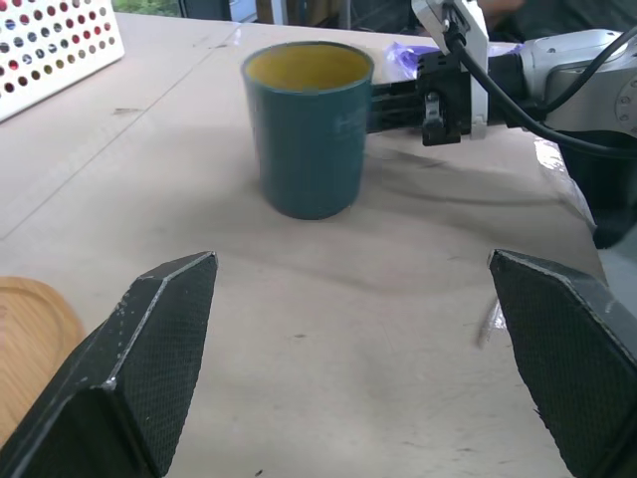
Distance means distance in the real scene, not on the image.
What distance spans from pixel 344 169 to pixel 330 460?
17.2 cm

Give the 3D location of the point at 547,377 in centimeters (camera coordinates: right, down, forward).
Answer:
(4.6, 2.8, 7.8)

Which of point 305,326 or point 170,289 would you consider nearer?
point 170,289

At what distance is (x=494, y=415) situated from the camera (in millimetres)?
175

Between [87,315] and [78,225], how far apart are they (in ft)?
0.27

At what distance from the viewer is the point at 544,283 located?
0.07 meters

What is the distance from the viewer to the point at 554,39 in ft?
0.87

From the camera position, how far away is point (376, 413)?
0.583ft

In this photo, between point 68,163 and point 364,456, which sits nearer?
point 364,456

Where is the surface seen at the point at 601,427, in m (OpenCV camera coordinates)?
(0.046, 0.031, 0.064)

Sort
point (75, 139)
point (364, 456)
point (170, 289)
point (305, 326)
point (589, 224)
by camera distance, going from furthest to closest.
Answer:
1. point (75, 139)
2. point (589, 224)
3. point (305, 326)
4. point (364, 456)
5. point (170, 289)

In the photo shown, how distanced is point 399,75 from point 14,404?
411 mm

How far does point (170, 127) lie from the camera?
1.204 ft

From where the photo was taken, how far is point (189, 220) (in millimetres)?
271

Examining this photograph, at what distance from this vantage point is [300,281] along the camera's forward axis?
0.761 feet

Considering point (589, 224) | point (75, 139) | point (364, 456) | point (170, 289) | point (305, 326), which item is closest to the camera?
point (170, 289)

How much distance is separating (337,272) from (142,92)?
328 mm

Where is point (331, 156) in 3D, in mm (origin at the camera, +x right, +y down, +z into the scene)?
(9, -53, 251)

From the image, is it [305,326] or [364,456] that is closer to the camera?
[364,456]

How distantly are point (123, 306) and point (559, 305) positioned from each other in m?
0.08

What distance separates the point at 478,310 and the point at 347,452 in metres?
0.10

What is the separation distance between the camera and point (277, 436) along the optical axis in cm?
17.0

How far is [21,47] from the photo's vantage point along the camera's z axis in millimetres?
369
